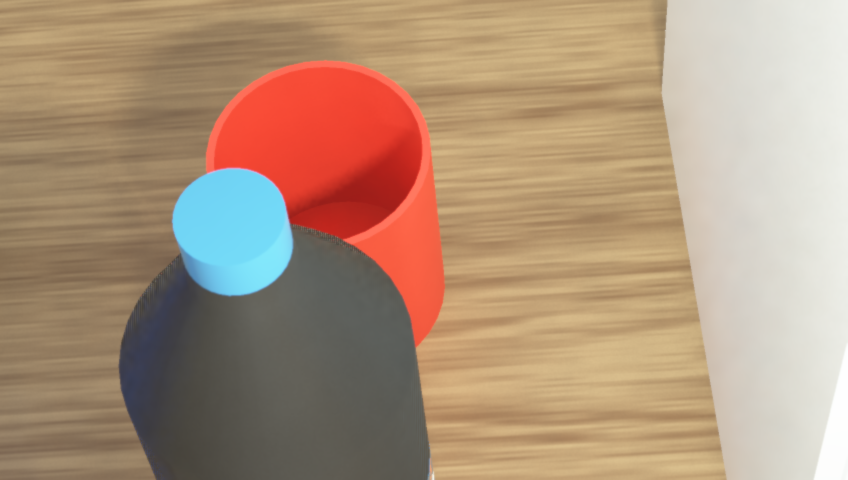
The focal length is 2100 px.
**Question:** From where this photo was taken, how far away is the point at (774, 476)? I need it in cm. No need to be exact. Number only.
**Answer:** 71

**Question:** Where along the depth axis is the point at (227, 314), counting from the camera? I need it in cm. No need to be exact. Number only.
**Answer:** 57

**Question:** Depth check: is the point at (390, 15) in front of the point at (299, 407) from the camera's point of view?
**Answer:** No

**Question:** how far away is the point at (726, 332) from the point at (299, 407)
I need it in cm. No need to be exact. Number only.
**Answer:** 26

